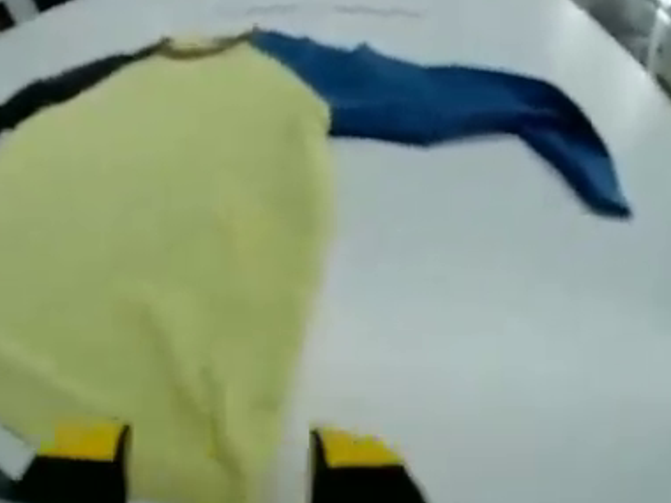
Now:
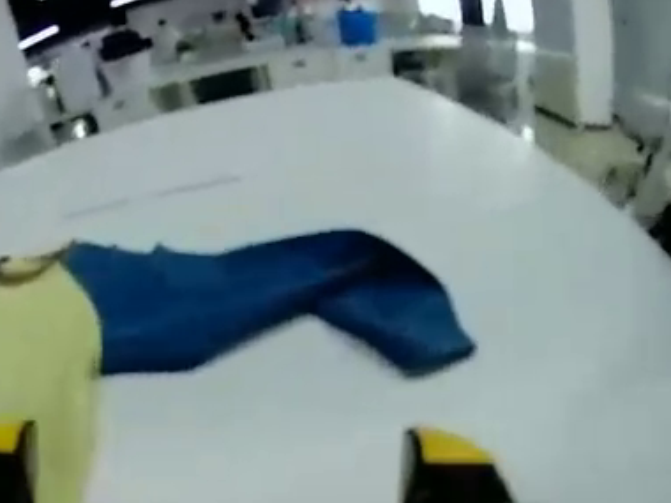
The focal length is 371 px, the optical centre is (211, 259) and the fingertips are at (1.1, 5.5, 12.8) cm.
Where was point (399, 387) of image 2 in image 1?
[587, 215]
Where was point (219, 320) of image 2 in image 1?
[442, 117]
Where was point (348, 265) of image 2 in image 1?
[542, 109]
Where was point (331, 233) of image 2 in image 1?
[528, 79]
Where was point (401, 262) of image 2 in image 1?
[582, 122]
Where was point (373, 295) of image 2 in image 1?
[564, 138]
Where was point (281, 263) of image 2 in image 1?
[487, 89]
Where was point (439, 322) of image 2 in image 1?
[607, 178]
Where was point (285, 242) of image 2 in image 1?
[488, 73]
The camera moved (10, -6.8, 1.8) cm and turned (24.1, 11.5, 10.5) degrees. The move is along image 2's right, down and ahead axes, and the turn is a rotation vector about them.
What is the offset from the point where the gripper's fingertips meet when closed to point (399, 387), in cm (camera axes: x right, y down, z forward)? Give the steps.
In image 1: (587, 215)
Lens distortion: too large to triangulate
Estimated depth: about 17.9 cm
Right of the camera: about 10.5 cm
Down from the camera: about 7.1 cm
Offset = (right, down, depth) - fingertips = (10.5, 7.1, 17.9) - (1.1, 5.5, 12.8) = (9.4, 1.6, 5.1) cm
Is that point where the fingertips would close? no
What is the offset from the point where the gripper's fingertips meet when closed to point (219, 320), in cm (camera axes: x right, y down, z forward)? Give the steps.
In image 1: (442, 117)
Lens distortion: too large to triangulate
Estimated depth: about 25.3 cm
Right of the camera = (x - centre x) * depth / focal length = (219 - 211) * 25.3 / 371 = 0.5 cm
Down from the camera = (y - centre y) * depth / focal length = (320 - 259) * 25.3 / 371 = 4.2 cm
Offset = (right, down, depth) - fingertips = (0.5, 4.2, 25.3) - (1.1, 5.5, 12.8) = (-0.6, -1.3, 12.5) cm
Is that point where the fingertips would close? no
